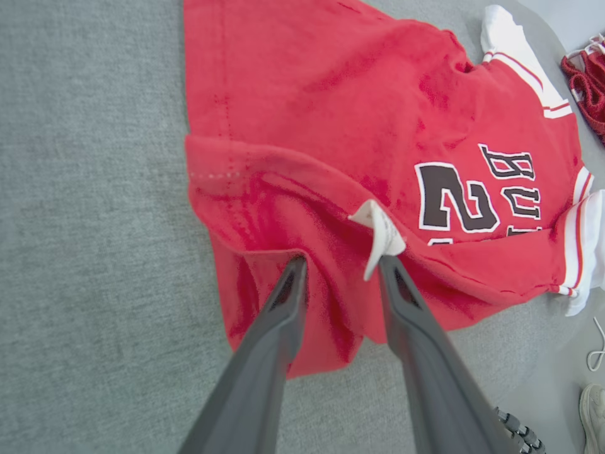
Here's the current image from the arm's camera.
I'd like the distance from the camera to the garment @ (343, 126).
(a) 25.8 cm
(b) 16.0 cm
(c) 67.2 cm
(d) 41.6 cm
b
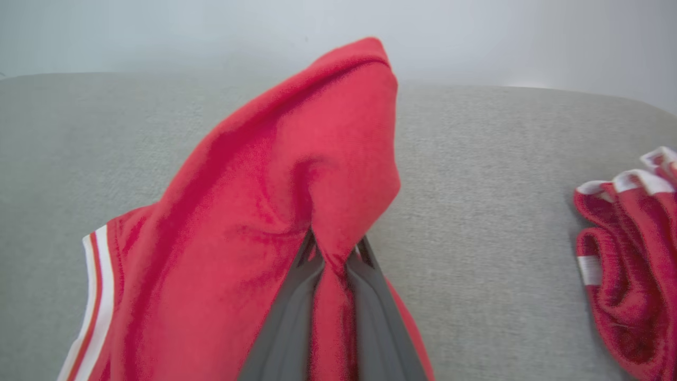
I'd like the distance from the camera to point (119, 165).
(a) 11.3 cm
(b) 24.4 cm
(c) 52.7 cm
b
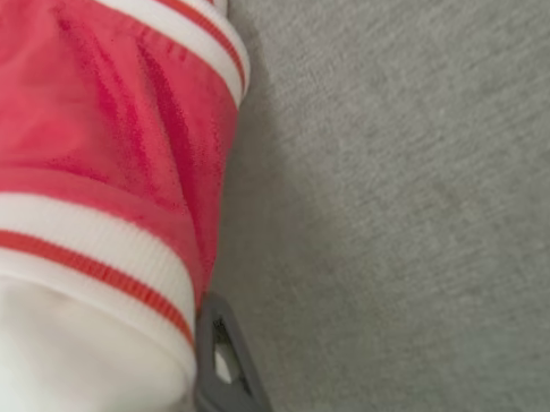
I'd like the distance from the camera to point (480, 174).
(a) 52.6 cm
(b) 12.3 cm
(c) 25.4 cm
b
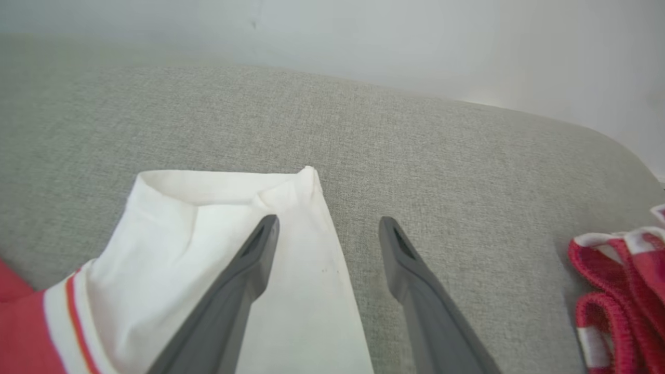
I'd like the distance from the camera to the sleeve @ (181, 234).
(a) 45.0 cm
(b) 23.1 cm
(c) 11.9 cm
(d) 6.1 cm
c
